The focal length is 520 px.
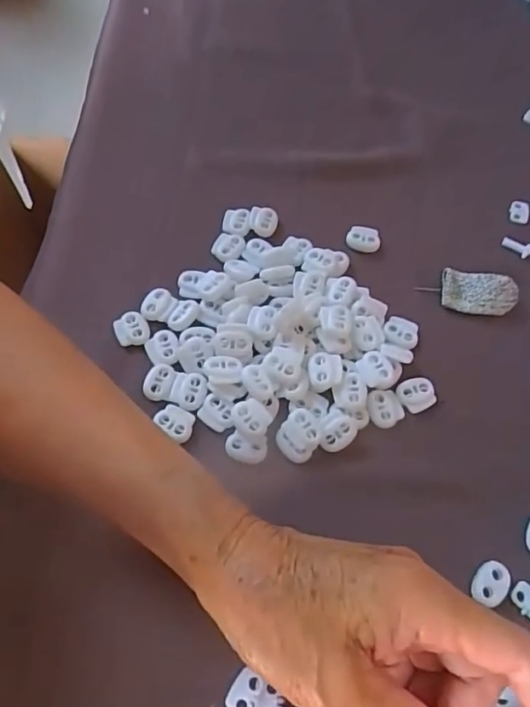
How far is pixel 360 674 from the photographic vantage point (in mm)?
183

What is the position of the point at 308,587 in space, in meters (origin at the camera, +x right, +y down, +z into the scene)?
(0.016, 0.086, 0.191)

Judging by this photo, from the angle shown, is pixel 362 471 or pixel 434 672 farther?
pixel 362 471

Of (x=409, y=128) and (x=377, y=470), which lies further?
(x=409, y=128)

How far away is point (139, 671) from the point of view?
0.241 metres

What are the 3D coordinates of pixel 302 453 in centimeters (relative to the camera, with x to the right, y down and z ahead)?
(2.0, 5.4, 28.0)

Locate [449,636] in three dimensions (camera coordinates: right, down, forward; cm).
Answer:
(6.5, 10.0, 18.3)

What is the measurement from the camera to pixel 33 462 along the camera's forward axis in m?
0.237

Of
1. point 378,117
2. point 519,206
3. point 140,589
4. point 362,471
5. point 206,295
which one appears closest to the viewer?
point 140,589

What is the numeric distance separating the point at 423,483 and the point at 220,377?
4.89 inches

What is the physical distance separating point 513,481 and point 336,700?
15.8 cm

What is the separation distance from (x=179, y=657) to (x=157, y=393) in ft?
0.430

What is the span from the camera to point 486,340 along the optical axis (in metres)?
0.323

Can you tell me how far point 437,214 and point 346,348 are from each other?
145mm

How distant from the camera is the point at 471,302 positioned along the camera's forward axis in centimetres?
32.8

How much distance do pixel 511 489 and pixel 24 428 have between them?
0.815 ft

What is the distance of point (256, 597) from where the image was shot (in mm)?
192

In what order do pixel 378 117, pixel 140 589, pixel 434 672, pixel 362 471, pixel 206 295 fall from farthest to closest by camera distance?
pixel 378 117, pixel 206 295, pixel 362 471, pixel 140 589, pixel 434 672

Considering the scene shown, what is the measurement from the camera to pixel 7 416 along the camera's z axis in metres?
0.237

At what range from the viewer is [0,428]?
240mm

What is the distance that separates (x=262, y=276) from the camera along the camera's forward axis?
32.4 centimetres

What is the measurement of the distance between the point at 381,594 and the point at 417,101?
1.315 ft

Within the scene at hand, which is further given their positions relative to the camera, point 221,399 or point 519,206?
point 519,206
